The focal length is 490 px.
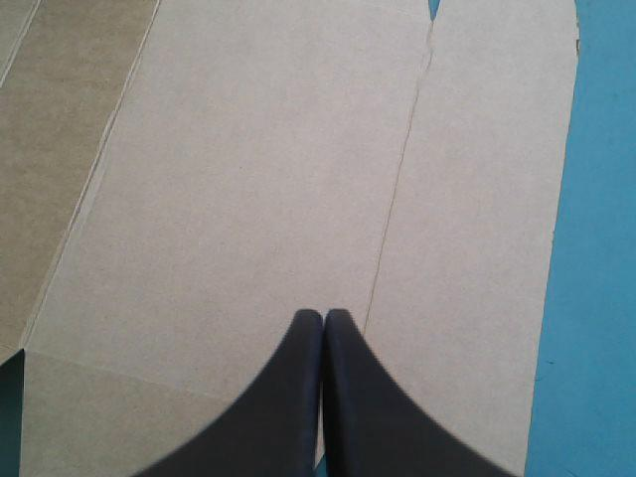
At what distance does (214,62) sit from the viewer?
34.0cm

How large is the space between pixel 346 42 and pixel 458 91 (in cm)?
8.5

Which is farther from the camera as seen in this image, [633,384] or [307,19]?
[307,19]

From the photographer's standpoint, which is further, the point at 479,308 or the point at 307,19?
the point at 307,19

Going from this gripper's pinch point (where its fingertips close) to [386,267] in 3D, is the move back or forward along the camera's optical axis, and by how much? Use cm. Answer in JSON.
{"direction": "forward", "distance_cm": 17.9}

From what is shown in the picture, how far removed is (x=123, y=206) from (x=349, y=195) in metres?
0.14

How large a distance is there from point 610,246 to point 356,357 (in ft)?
0.89

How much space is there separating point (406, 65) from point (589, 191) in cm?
14.3

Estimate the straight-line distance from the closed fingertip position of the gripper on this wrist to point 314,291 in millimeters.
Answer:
176

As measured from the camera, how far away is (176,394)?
0.28 meters

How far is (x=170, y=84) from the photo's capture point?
0.34 metres

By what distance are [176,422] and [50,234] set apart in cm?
14.0

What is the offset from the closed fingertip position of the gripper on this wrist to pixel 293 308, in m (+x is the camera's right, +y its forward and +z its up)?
(-0.015, 0.173, -0.024)

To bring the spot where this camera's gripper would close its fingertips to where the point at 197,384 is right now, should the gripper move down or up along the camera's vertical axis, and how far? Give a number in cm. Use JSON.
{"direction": "down", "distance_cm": 6.5}

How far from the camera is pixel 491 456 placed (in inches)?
10.75

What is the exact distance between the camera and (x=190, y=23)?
34.9cm

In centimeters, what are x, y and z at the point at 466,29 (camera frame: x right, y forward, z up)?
(10.4, 34.3, 12.9)

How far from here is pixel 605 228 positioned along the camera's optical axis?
0.30 m

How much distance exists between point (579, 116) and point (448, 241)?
12.3 centimetres

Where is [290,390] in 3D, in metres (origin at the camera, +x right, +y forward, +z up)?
(-0.004, 0.083, -0.029)

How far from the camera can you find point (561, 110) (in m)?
0.33

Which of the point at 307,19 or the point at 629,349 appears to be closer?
the point at 629,349

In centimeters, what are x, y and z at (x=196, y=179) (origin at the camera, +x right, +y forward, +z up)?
(-7.8, 31.8, 2.3)

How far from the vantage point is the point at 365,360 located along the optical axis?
93mm

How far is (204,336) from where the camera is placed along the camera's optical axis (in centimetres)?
29.2
